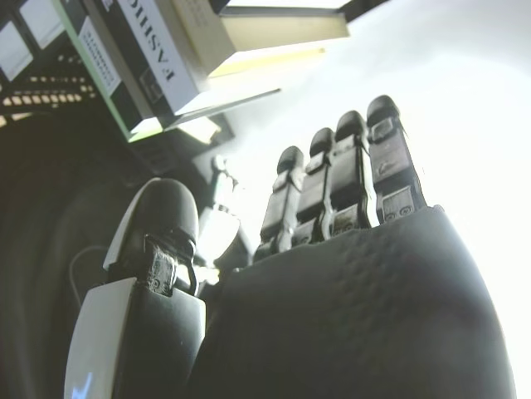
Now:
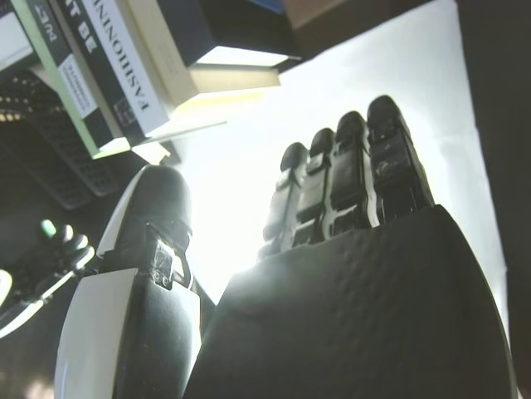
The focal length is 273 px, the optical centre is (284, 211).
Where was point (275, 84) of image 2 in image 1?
[341, 34]
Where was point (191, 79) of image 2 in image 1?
[224, 31]
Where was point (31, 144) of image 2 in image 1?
[90, 123]
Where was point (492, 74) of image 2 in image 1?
out of view
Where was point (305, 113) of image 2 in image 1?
[377, 72]
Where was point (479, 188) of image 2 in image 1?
out of view
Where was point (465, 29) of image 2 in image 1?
out of view
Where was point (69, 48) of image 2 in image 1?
[85, 9]
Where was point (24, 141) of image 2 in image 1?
[83, 121]
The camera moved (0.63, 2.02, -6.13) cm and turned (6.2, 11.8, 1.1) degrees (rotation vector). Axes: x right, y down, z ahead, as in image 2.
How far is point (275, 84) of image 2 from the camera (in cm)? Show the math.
Match in image 1: (341, 34)
Lens distortion: small
Corrected for the turn = (341, 34) rotated by (-6.2, -11.8, -1.1) degrees = (279, 76)
Shift in y = 76 - 84 = -8 px, too small to triangulate
Estimated depth ≈ 31.4 cm
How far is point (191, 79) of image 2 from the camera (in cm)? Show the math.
Match in image 1: (224, 31)
Lens distortion: small
Corrected for the turn = (224, 31) rotated by (-6.2, -11.8, -1.1) degrees = (164, 62)
Shift in x = 164 - 191 = -27 px
Pixels from centre = 164 - 284 = -120 px
Depth = (focal length × move right - pixels from centre × move ahead) / shift = (273 × 0.63 - (-120) × (-6.13)) / (-27) = (171.99 - 735.6) / (-27) = -563.61 / (-27) = 20.9 cm
